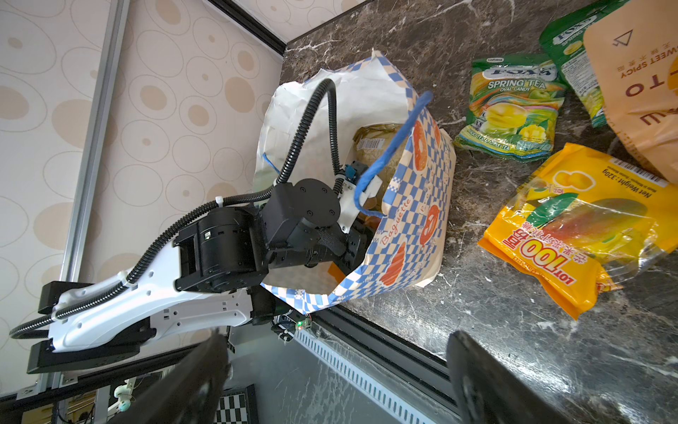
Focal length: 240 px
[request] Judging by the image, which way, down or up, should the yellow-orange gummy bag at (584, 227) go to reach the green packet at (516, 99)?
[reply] up
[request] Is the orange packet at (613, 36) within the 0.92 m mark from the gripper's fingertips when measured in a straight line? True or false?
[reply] true
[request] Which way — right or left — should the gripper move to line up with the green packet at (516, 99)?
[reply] right
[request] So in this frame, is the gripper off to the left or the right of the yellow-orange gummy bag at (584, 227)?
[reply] left
